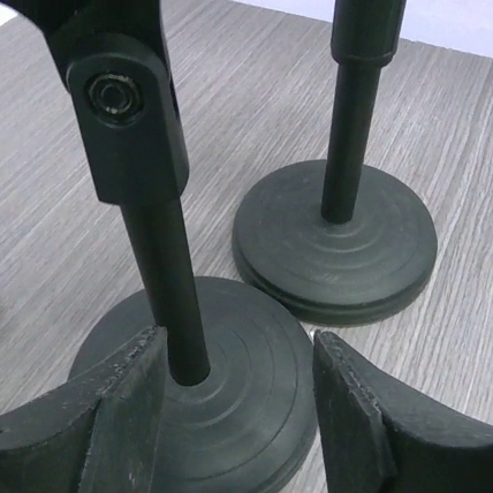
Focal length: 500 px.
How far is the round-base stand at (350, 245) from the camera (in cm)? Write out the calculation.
Real size: about 10.4 cm
Opposite edges: (234, 230), (436, 257)
Size in the image = sqrt((436 - 234)^2 + (257 - 230)^2) = 204 px
Distance from the camera = focal length * real size / size in the image = 500 * 10.4 / 204 = 25.5 cm
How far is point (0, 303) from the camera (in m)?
0.257
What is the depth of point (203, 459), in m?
0.192
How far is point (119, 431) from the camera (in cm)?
9.1
